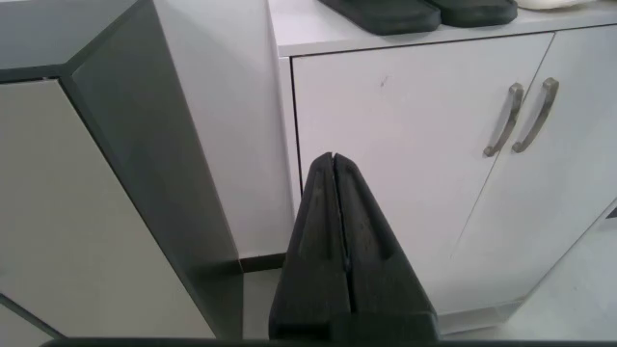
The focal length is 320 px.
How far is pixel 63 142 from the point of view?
0.234 metres

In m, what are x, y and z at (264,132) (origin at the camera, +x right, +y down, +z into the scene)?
(-0.069, -0.073, 0.499)

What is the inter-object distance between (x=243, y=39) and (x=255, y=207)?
0.321 metres

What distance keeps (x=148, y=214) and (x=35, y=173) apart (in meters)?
0.092

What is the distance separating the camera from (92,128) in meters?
0.236

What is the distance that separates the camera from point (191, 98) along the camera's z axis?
0.445 m

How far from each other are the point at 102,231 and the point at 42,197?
6.0cm

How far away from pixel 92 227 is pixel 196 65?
237 millimetres

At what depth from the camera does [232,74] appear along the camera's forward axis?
1.408ft

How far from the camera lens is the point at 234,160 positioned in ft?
1.746

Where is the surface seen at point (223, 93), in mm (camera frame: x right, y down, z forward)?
(-121, -122, 445)

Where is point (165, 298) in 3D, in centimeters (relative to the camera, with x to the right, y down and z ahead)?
(-18.7, 15.7, 40.9)

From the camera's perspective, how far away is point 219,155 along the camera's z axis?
1.714 ft

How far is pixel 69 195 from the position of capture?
0.270 metres

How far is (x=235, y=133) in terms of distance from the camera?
0.495m

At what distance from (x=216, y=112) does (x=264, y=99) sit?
0.075 m

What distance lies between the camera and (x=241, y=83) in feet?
1.441

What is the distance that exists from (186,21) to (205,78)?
7.4cm
